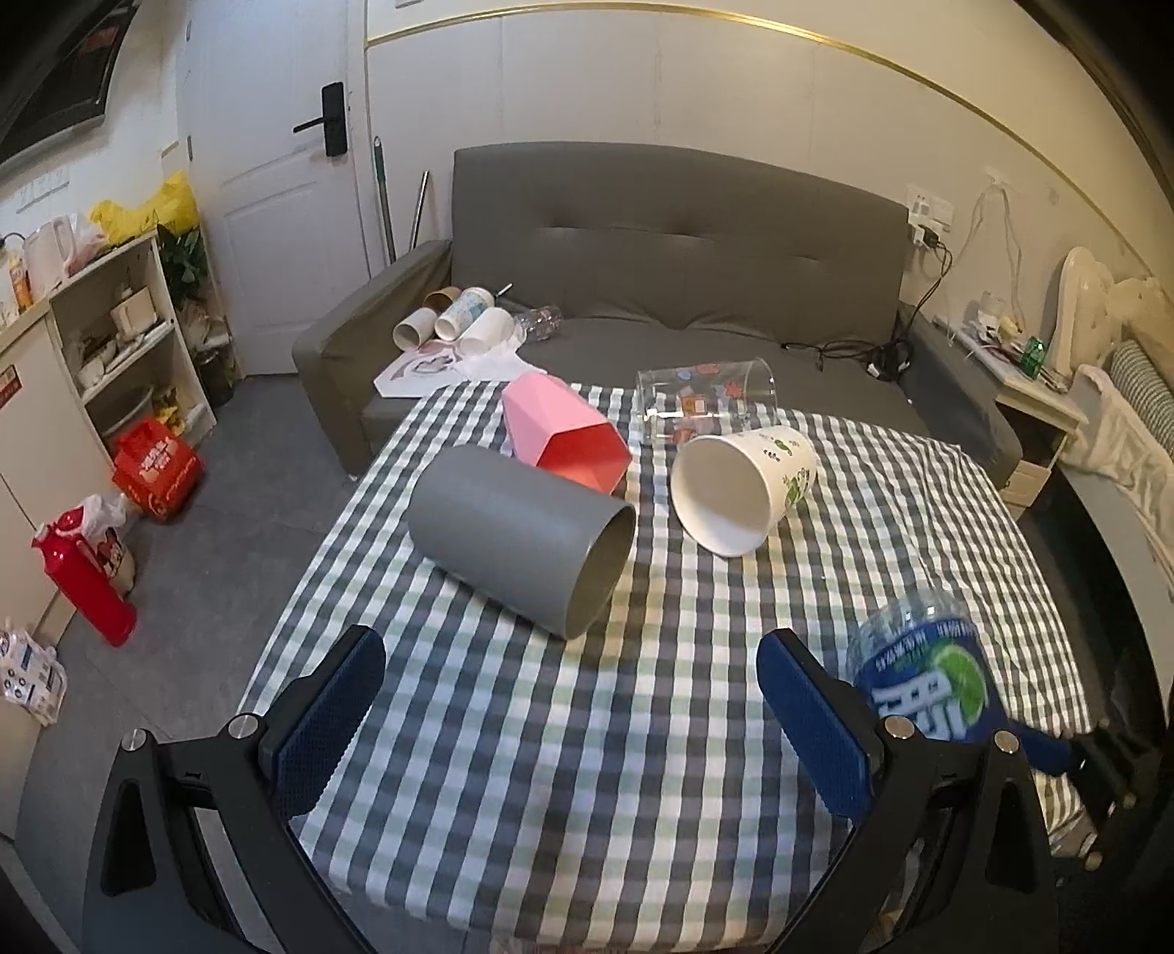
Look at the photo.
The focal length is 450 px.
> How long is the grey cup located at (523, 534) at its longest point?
11.8 centimeters
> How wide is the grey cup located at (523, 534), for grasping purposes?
6.4 centimeters
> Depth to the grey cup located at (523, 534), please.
19.4 centimeters
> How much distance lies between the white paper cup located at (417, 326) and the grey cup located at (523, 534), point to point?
88.1 centimeters
